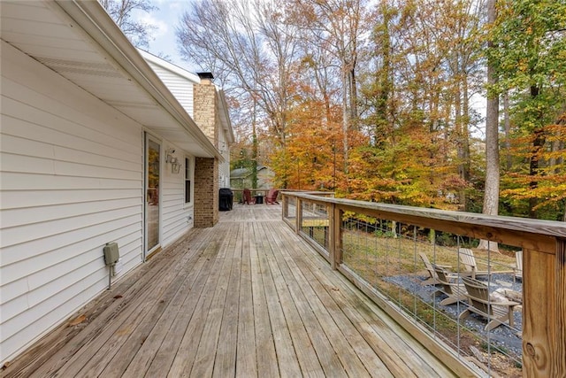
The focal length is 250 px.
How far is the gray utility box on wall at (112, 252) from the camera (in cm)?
281.1
